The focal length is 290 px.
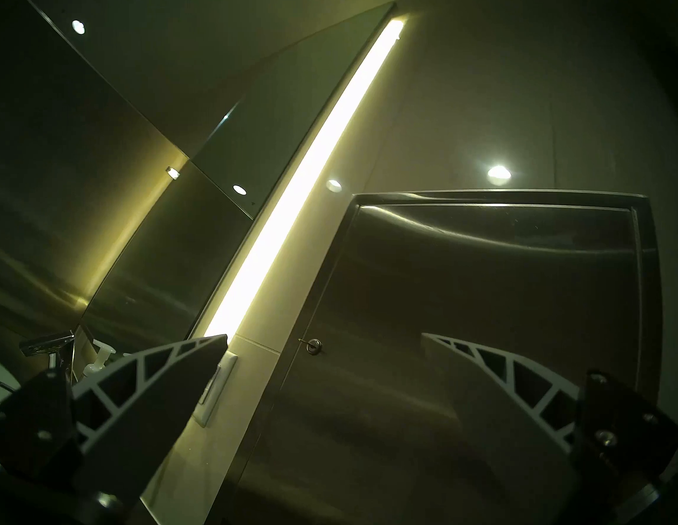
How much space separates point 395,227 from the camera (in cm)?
44.0

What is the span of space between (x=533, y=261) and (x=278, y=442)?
0.378m

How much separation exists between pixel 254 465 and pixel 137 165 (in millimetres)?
1107

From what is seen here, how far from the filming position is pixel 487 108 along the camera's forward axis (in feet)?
1.600

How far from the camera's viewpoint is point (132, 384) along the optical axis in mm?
70

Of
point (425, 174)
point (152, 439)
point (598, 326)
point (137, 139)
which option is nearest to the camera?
point (152, 439)

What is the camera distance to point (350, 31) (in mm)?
933

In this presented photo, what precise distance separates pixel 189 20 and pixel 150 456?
2.146m

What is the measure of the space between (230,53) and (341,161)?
1.522 meters

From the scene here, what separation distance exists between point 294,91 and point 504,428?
966 millimetres

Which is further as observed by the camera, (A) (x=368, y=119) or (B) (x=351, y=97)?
(B) (x=351, y=97)

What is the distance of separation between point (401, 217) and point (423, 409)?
10.64 inches

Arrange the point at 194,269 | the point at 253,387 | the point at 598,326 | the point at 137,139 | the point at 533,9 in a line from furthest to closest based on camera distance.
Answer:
the point at 137,139 → the point at 533,9 → the point at 194,269 → the point at 253,387 → the point at 598,326

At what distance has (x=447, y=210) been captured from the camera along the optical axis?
41.0 cm

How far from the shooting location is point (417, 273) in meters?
0.381

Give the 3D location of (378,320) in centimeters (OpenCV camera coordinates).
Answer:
(5.1, 7.5, 37.1)

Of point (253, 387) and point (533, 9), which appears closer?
point (253, 387)

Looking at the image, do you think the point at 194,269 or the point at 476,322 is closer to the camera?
the point at 476,322

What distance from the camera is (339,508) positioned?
10.67 inches

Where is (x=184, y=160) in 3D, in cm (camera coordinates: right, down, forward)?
(-63.8, -42.2, 110.7)

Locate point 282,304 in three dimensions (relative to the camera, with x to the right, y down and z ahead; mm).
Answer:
(-94, 70, 471)

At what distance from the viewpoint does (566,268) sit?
0.295 m

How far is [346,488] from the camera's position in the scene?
0.918ft
